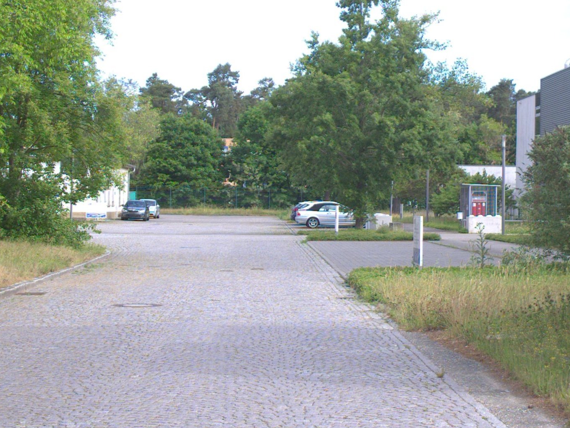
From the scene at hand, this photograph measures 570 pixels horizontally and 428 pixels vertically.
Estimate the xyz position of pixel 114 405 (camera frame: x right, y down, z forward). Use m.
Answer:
(-1.25, 1.39, 10.44)

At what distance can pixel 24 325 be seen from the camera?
56.7ft

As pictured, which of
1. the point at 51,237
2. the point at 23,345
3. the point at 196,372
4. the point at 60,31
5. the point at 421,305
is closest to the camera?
the point at 196,372

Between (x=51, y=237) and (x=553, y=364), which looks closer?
(x=553, y=364)

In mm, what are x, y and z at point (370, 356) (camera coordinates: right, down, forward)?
(824, 1357, 13661)

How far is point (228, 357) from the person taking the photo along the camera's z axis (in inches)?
530

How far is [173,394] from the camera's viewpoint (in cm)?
1100

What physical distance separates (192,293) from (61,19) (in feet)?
28.7

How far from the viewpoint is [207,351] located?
550 inches

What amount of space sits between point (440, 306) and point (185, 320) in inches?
123

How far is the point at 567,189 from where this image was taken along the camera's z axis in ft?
90.4

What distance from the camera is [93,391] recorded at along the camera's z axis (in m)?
11.2

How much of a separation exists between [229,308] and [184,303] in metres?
1.19

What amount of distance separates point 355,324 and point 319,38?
49632 millimetres

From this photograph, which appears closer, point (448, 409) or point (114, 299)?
point (448, 409)

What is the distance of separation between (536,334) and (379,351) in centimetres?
176

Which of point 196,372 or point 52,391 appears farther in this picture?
point 196,372

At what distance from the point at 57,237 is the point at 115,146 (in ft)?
10.9

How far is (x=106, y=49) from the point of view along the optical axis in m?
36.2

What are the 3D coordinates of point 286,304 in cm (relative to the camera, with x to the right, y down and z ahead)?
(2, 131, 2074)

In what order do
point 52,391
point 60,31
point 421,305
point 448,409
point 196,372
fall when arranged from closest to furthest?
point 448,409 < point 52,391 < point 196,372 < point 421,305 < point 60,31

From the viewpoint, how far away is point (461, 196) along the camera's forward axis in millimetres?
79439

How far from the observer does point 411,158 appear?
64518 millimetres
